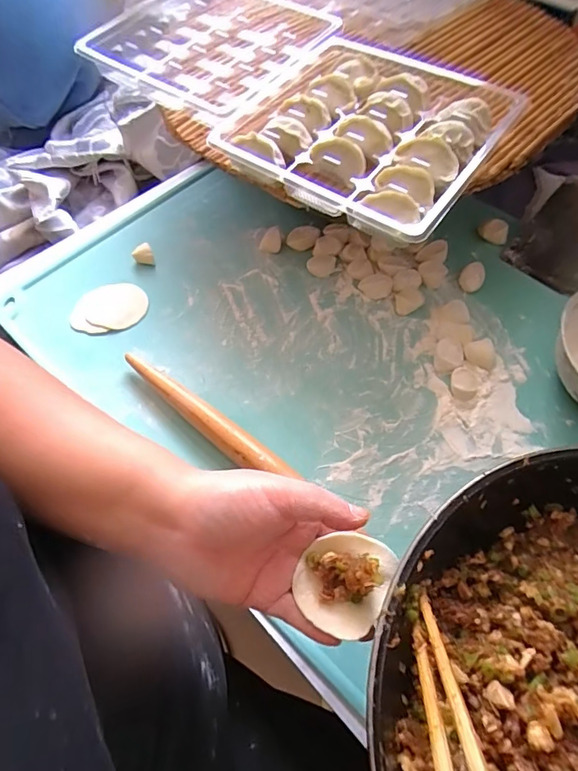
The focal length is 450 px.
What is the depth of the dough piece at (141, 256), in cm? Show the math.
Opposite edges: (145, 242), (145, 266)
Physical size ≈ 2.6 cm
Size in the image = 266 - 242 = 24 px
Distance from the camera = focal length * physical size / size in the image = 450 * 2.6 / 24 = 48.8 cm
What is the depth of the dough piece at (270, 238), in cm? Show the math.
Opposite edges: (271, 226), (271, 254)
Physical size ≈ 3.1 cm
Size in the image = 254 - 226 = 28 px
Distance from the camera = focal length * physical size / size in the image = 450 * 3.1 / 28 = 49.8 cm
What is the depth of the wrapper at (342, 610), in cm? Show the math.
Opposite edges: (361, 533), (324, 632)
Physical size ≈ 6.2 cm
Size in the image = sqrt((361 - 324)^2 + (632 - 533)^2) = 106 px
Distance from the camera = focal length * physical size / size in the image = 450 * 6.2 / 106 = 26.3 cm
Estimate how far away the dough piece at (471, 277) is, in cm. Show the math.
Opposite edges: (472, 262), (472, 293)
Physical size ≈ 3.3 cm
Size in the image = 293 - 262 = 31 px
Distance from the camera = focal length * physical size / size in the image = 450 * 3.3 / 31 = 47.9 cm
